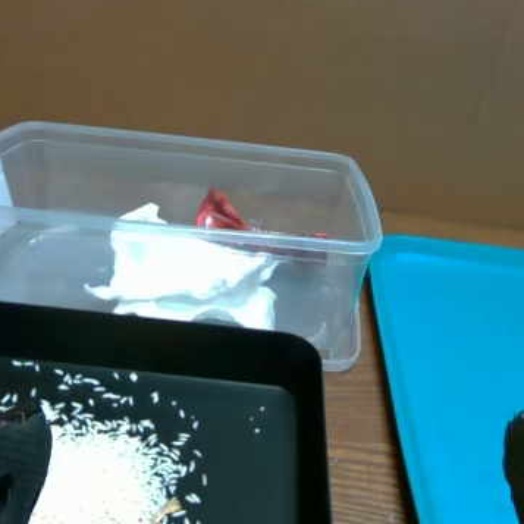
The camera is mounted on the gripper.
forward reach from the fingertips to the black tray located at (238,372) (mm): 188
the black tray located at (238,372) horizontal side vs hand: left
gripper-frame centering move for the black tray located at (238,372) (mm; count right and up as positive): (-28, -138)
